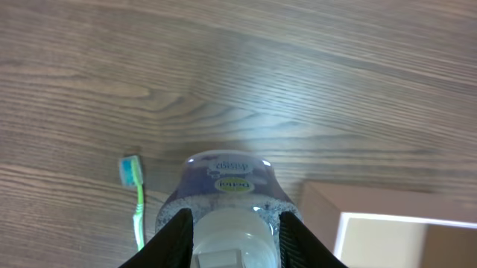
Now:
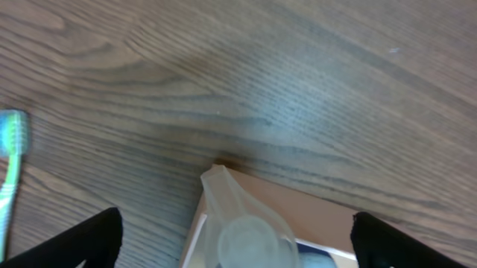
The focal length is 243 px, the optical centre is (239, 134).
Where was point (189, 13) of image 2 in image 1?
[228, 64]
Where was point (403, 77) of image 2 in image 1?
[379, 70]
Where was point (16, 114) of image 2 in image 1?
[135, 158]
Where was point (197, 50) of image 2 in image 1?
[239, 87]
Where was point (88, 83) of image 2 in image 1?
[172, 126]
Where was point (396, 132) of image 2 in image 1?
[383, 108]
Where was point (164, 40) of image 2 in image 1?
[216, 86]
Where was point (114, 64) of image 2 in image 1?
[187, 109]
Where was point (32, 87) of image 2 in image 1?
[137, 138]
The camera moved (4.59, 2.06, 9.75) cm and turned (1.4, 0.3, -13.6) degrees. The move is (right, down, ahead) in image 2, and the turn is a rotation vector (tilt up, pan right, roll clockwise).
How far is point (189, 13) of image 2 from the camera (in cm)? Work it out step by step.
In image 1: (228, 64)
Lens distortion: small
With the camera's turn undone = (228, 64) rotated by (-1.4, -0.3, 13.6) degrees = (243, 70)
Shift in y = 70 - 13 = 57 px
Pixels from centre = 70 - 134 = -64 px
Depth = (focal length * move down - pixels from centre * move ahead) / shift = (243 * 2.06 - (-64) * 9.75) / 57 = (500.58 - (-624)) / 57 = 1124.58 / 57 = 19.7 cm
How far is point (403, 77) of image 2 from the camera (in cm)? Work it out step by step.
In image 1: (379, 70)
Lens distortion: small
With the camera's turn undone = (379, 70) rotated by (-1.4, -0.3, 13.6) degrees = (387, 111)
Shift in y = 111 - 77 = 34 px
Pixels from centre = 111 - 134 = -23 px
Depth = (focal length * move down - pixels from centre * move ahead) / shift = (243 * 2.06 - (-23) * 9.75) / 34 = (500.58 - (-224.25)) / 34 = 724.83 / 34 = 21.3 cm
